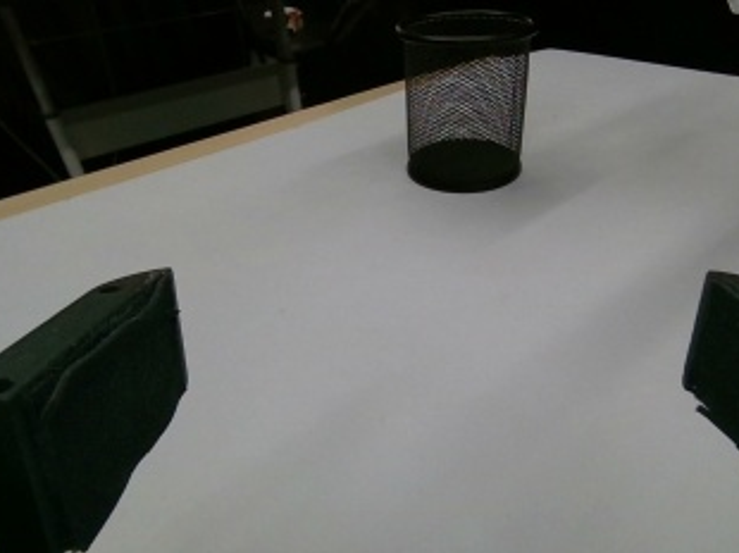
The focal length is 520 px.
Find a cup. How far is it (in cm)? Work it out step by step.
Location: (466, 101)
Opposite edges: (406, 101), (525, 101)
Size in the image = 525 - 406 = 119 px
True size ≈ 7.8 cm
Distance = focal length × true size / size in the image = 520 × 7.8 / 119 = 34.1 cm
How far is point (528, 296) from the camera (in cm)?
26.5
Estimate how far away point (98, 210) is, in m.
0.364
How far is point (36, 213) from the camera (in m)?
0.366
